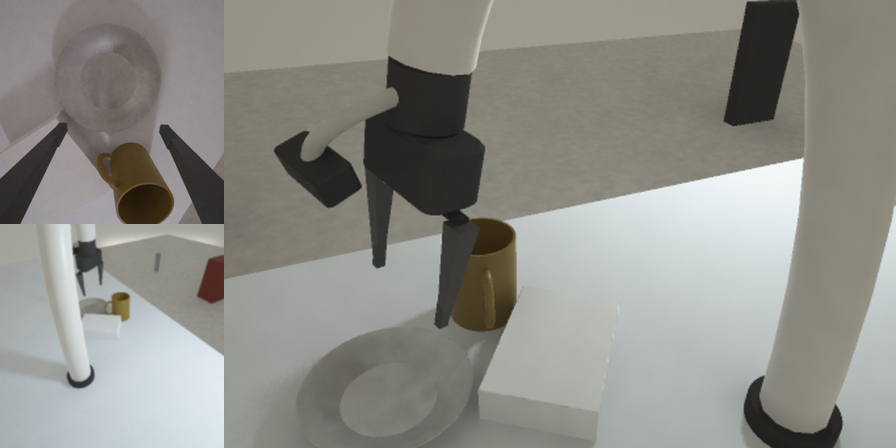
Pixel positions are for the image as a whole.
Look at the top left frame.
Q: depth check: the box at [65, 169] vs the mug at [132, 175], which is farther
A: box
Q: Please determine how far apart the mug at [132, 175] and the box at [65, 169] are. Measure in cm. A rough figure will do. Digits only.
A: 12
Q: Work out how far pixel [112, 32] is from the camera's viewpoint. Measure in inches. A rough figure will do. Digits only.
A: 9
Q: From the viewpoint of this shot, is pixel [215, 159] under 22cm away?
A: No
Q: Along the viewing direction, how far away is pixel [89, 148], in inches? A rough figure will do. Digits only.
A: 11
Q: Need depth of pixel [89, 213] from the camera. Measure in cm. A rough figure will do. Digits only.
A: 34
